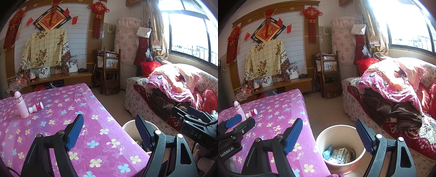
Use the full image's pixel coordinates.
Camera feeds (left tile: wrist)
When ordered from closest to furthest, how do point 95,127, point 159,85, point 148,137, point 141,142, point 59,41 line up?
point 148,137 < point 95,127 < point 141,142 < point 159,85 < point 59,41

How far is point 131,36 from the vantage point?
1398 mm

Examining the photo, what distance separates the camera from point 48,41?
3.298ft

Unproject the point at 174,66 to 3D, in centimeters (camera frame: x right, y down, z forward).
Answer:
(88.8, -37.0, 82.0)

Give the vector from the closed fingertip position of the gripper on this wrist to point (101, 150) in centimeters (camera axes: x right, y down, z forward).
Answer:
(-2.6, 16.8, 12.0)

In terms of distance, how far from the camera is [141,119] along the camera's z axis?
97 mm

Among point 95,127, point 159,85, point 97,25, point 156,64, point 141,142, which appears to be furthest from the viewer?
point 97,25

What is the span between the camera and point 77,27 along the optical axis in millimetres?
1242

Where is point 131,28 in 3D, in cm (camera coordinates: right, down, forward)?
(47.3, -136.5, 130.6)

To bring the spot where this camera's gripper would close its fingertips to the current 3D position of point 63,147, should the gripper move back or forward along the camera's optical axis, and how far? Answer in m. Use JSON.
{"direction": "back", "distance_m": 0.078}

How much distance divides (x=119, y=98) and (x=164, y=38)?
5.045 ft

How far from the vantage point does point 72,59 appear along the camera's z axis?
5.025 ft

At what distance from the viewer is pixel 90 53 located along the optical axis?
1.66m

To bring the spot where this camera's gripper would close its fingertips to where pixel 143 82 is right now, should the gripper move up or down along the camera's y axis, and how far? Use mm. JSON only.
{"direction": "up", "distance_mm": 150}

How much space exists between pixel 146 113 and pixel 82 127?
692mm

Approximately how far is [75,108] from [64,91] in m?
0.31

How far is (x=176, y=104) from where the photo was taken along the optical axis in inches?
21.80

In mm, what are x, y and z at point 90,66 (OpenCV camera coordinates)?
(-414, -608, 1763)

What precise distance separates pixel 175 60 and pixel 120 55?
1.13 metres

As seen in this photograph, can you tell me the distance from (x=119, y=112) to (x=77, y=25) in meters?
1.86

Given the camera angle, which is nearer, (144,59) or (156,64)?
(156,64)

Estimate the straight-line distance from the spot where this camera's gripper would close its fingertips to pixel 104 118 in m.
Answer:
0.30

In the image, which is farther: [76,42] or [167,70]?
[76,42]

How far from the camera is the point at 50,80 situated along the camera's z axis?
1171mm

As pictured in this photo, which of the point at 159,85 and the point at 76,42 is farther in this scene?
the point at 76,42

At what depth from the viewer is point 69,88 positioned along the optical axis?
72.7 centimetres

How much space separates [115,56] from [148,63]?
738mm
